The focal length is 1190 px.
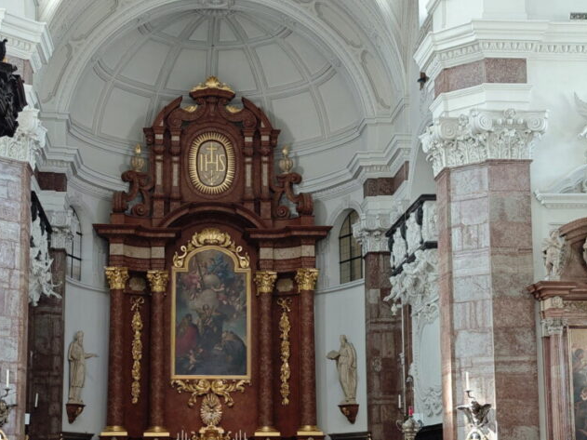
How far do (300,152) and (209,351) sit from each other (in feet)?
19.0

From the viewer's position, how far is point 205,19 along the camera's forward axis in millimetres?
30770

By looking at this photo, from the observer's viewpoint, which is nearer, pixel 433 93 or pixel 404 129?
pixel 433 93

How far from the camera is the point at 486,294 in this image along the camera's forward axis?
1893 centimetres

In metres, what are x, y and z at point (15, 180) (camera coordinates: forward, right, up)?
(19.86, -4.66, 0.66)

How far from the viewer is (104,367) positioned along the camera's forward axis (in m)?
30.0

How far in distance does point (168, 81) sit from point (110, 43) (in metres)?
2.78

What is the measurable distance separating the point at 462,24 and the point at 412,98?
6212 mm

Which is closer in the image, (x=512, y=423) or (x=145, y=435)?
(x=512, y=423)

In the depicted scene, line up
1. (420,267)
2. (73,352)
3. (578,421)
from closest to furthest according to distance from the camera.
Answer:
1. (578,421)
2. (420,267)
3. (73,352)

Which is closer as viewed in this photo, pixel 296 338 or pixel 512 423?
pixel 512 423

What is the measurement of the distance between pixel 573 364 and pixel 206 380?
13389 millimetres

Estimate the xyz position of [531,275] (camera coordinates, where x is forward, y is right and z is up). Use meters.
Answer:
(18.94, 3.77, -0.89)

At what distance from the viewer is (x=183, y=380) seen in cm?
3002

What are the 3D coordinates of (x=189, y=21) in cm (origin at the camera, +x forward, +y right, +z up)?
(3074, -268, 509)

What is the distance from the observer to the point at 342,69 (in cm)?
2949

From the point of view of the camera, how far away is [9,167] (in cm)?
1982

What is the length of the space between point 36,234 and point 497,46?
9.99 m

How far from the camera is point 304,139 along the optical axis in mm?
31605

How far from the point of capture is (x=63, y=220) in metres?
27.6

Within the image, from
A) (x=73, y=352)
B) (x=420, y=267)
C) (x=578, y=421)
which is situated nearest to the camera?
(x=578, y=421)

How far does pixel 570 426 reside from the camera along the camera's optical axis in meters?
18.4

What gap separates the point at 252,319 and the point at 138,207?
13.6 ft
